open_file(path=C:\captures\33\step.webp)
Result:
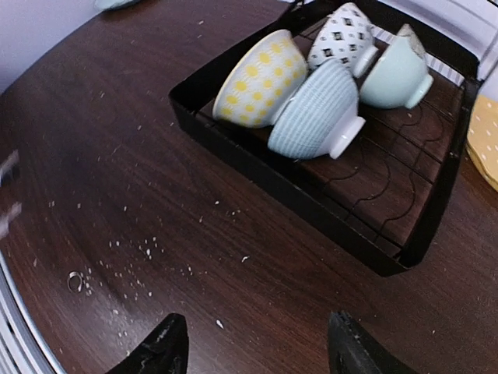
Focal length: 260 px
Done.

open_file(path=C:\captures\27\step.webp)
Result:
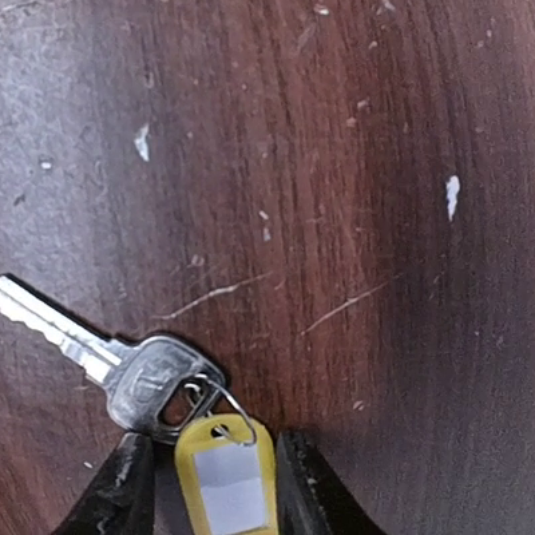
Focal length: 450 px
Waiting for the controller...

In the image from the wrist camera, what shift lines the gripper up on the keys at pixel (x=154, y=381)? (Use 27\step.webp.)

Move 13 mm to the left and 18 mm up to align with the keys at pixel (x=154, y=381).

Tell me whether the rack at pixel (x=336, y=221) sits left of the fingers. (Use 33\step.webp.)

No.

